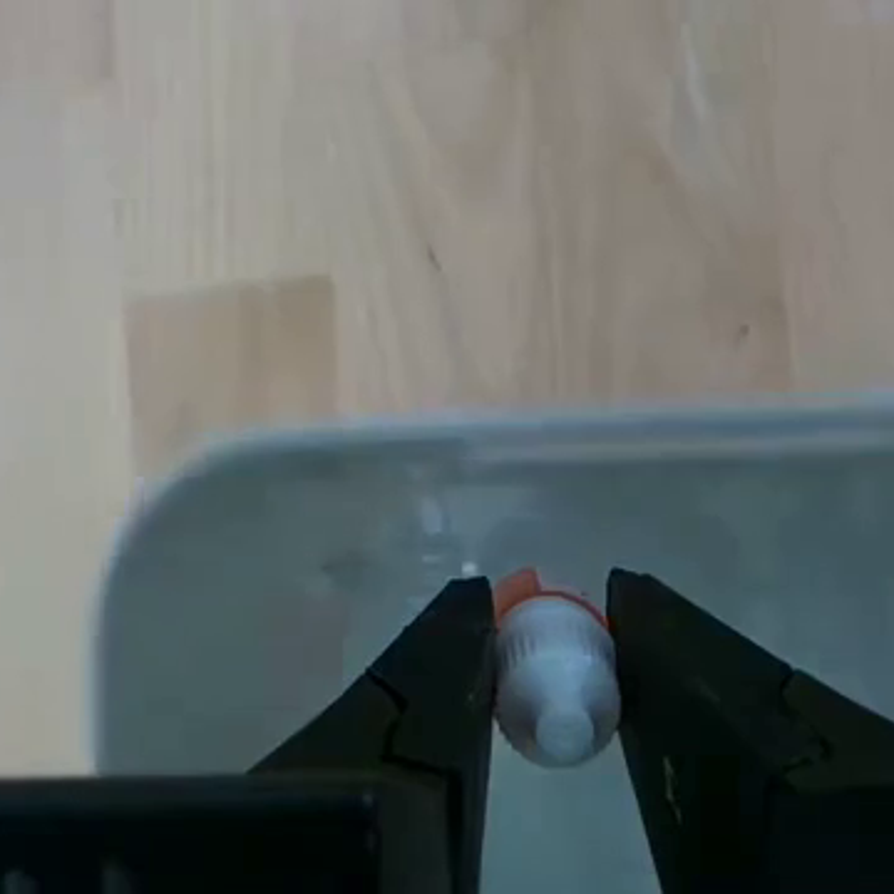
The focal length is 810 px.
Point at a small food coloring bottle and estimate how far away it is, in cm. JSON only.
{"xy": [555, 691], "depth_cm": 8.5}
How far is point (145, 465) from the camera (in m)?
0.179
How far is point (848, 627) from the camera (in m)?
0.147
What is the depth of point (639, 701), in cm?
8.9
